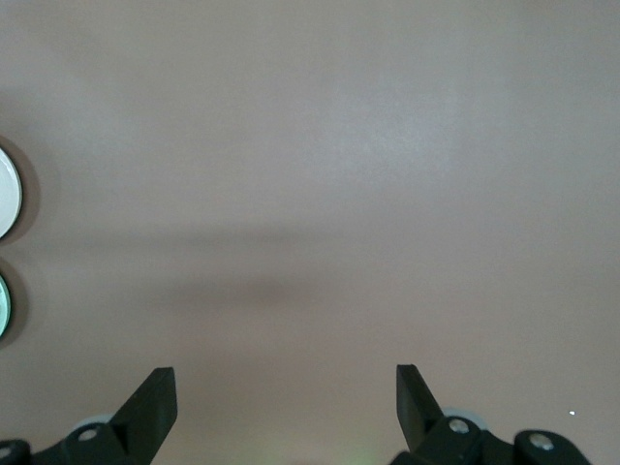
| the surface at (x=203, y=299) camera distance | 25.4 inches |
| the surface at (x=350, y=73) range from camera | 23.0 inches |
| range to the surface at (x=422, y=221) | 24.1 inches |
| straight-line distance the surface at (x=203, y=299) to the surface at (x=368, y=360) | 12.0 inches |
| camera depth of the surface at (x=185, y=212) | 24.6 inches |
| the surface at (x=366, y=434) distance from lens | 26.4 inches |
